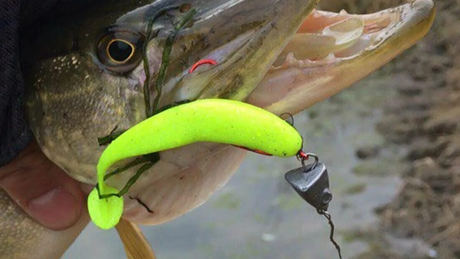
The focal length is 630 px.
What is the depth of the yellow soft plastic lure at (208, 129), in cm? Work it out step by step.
Edge pixels: (88, 215), (299, 132)
Actual size ≈ 7.3 cm
Apparent size = √((299 − 88)² + (215 − 132)²) = 227 px
Depth = focal length × actual size / apparent size = 630 × 7.3 / 227 = 20.3 cm
